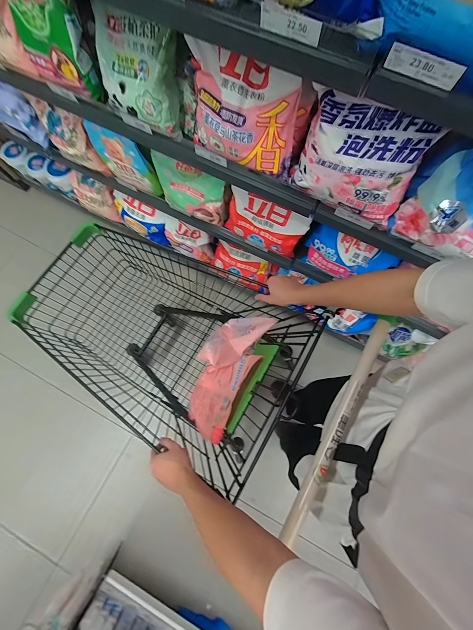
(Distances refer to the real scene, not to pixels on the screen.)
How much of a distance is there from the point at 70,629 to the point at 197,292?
43.93 inches

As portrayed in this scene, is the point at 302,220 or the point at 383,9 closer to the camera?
the point at 383,9

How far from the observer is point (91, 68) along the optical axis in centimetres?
74.1

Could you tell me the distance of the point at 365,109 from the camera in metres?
0.52

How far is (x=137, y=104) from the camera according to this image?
2.342 feet

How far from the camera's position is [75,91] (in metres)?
0.78

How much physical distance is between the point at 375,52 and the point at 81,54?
29.94 inches

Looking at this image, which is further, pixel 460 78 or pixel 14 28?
pixel 14 28

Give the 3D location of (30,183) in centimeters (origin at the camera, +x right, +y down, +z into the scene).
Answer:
(-126.8, -80.9, 164.5)

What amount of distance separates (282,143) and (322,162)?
0.371 feet

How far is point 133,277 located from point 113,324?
0.20 m

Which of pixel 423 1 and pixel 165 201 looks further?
pixel 165 201

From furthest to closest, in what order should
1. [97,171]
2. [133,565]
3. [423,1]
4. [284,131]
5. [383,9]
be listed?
[133,565], [97,171], [284,131], [383,9], [423,1]

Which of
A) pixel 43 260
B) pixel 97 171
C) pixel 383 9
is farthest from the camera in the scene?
pixel 43 260

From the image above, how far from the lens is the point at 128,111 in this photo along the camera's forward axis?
2.458 feet

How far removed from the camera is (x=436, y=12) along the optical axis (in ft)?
1.03

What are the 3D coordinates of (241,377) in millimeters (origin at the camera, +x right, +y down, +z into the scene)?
(13, 175, 748)

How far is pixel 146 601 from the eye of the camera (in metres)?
1.00

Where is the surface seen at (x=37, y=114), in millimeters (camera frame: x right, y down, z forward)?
(-780, -786, 1045)

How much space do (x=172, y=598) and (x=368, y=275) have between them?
1.69 meters

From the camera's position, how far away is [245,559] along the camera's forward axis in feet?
1.03

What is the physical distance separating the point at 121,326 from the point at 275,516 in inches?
43.78

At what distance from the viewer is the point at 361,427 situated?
1.635ft
